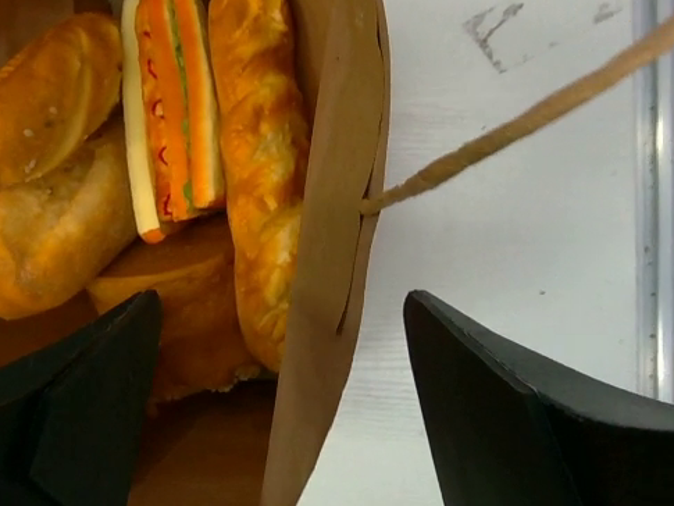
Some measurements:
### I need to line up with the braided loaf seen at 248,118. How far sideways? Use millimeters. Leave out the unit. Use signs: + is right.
-18

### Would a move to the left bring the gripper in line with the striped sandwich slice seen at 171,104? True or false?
True.

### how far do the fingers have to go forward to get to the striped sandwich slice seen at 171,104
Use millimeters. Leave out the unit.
147

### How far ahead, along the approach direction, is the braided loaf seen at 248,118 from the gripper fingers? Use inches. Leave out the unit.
5.1

